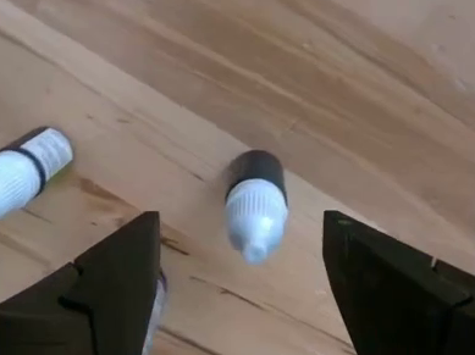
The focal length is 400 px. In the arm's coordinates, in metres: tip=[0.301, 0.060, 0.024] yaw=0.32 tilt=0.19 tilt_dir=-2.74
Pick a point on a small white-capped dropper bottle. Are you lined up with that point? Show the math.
Small white-capped dropper bottle: at (252, 203)
Spot straight below the gripper: (246, 225)
Error right in the image ≈ 0.001 m
Error up in the image ≈ 0.007 m
Image right, in the arm's axes = (cos(yaw), sin(yaw)) = (cos(0.32), sin(0.32)) = (0.949, 0.315)
Image up, in the arm's axes = (-sin(yaw), cos(yaw)) = (-0.315, 0.949)
Move = error right × image right + error up × image up = 0.001 × (0.949, 0.315) + 0.007 × (-0.315, 0.949) = (-0.001, 0.007) m
Target = tip + move = (0.301, 0.060) + (-0.001, 0.007) = (0.300, 0.067) m
Length of the move = √((-0.001)² + 0.007²) = 0.007 m
Lined up (within 0.02 m)? 0.007 < 0.02, so yes
